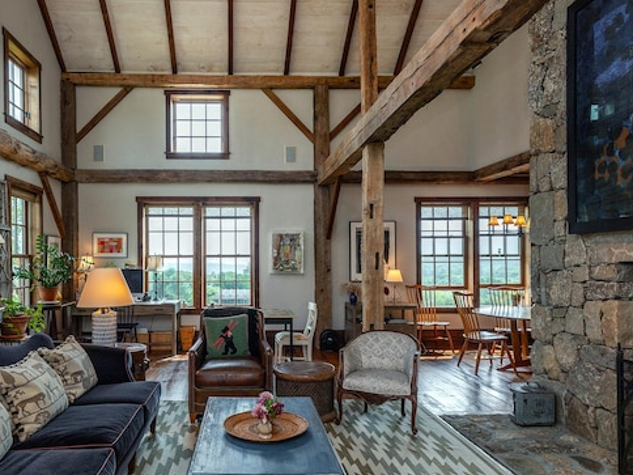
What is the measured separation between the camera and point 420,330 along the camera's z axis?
805cm

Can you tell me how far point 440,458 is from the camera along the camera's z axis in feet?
11.6

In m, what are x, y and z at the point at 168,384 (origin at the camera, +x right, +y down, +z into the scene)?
(-1.72, 1.70, 5.66)

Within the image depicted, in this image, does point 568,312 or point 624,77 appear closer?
point 624,77

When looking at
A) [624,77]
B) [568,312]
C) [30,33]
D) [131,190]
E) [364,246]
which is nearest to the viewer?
[624,77]

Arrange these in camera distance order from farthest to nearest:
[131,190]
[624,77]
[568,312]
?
[131,190]
[568,312]
[624,77]

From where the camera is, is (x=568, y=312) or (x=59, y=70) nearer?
(x=568, y=312)

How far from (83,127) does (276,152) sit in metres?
3.13

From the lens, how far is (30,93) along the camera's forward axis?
22.5 feet

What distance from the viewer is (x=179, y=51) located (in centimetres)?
791

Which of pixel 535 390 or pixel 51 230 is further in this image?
pixel 51 230

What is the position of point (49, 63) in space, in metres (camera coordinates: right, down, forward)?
(-3.98, -2.58, 7.42)

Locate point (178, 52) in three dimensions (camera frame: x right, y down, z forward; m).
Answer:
(-2.18, -2.89, 7.93)

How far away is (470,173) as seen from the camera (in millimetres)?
8547

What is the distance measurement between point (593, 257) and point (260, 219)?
535 centimetres

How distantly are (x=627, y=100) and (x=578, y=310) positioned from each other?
1654mm

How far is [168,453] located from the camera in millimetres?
3522

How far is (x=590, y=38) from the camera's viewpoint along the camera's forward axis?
152 inches

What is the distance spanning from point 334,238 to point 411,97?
4638 mm

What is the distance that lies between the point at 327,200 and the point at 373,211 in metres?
3.25

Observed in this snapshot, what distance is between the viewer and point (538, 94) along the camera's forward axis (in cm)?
465

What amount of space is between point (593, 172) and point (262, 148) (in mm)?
5499

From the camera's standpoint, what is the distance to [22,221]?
6.62 meters
